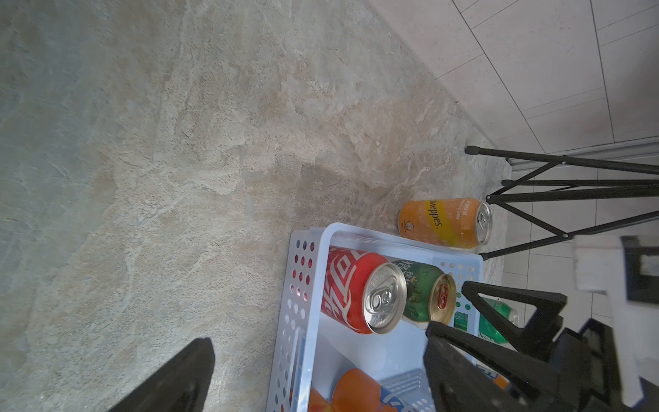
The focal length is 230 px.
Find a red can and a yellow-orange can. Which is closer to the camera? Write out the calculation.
Red can: pixel (365, 292), depth ≈ 17.0 cm
Yellow-orange can: pixel (447, 222), depth ≈ 30.4 cm
Depths: 17.0 < 30.4
Closer: red can
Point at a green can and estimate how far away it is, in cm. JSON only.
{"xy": [431, 286], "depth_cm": 22.6}
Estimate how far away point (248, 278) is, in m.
0.235
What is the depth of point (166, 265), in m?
0.195
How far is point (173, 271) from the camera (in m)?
0.198
